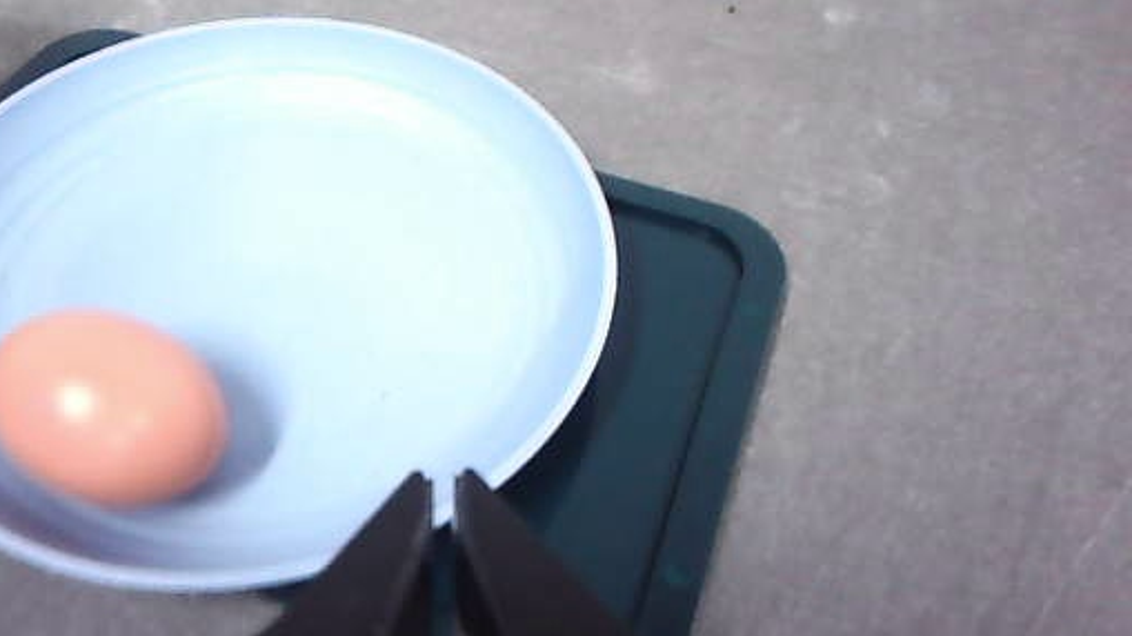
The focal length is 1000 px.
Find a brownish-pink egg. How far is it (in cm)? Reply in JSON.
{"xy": [101, 405], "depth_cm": 22.5}
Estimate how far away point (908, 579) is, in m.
0.247
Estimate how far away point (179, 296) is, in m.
0.293
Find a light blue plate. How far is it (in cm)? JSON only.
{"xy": [328, 201], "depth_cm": 31.6}
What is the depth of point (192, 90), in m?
0.332
